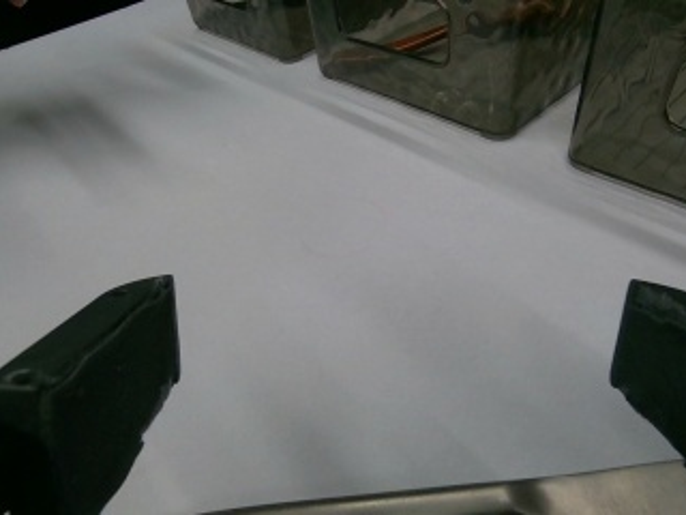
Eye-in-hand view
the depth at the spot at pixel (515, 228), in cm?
About 18.6 cm

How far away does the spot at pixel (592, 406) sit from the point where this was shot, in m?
About 0.133 m

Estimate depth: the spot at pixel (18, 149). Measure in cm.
About 31.6 cm

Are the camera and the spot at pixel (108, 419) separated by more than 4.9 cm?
Yes

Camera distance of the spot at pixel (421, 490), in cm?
About 12.5 cm

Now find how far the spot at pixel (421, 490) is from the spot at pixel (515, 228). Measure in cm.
About 10.8 cm

